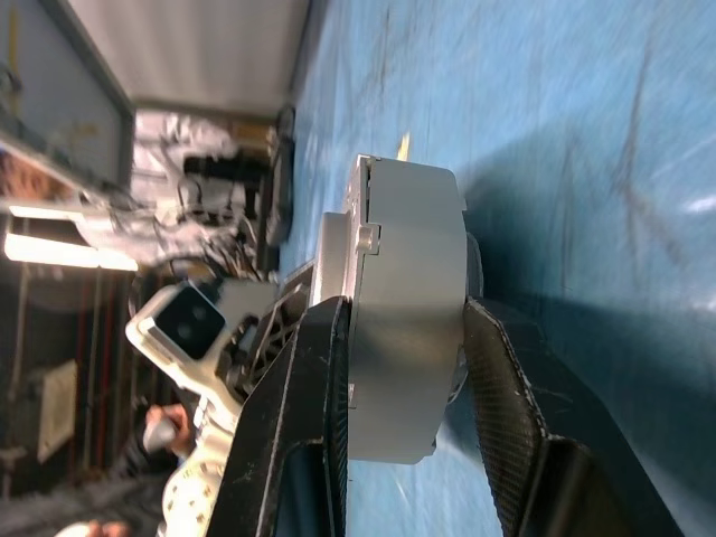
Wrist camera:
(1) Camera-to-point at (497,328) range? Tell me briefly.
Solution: Looks like 3.1 inches.
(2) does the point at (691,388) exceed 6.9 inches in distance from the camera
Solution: no
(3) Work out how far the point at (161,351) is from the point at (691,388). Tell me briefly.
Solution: approx 10.3 inches
